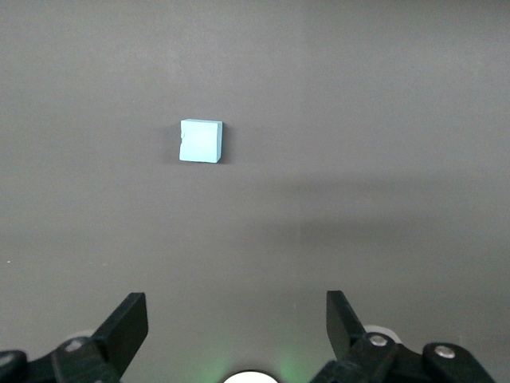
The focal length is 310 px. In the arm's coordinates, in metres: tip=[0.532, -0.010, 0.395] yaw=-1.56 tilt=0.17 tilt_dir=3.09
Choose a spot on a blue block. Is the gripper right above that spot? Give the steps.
Blue block: pixel (201, 135)
Spot straight below the gripper: (253, 172)
Error right in the image ~ -0.078 m
Error up in the image ~ 0.072 m
Image right, in the arm's axes = (cos(yaw), sin(yaw)) = (cos(-1.56), sin(-1.56)) = (0.011, -1.000)
Image up, in the arm's axes = (-sin(yaw), cos(yaw)) = (1.000, 0.011)
Move = error right * image right + error up * image up = -0.078 * (0.011, -1.000) + 0.072 * (1.000, 0.011) = (0.071, 0.079) m
New position = tip + move = (0.532, -0.010) + (0.071, 0.079) = (0.603, 0.069) m
Length of the move = sqrt(0.071**2 + 0.079**2) = 0.106 m
Lined up (within 0.02 m)? 0.106 >= 0.02, so no
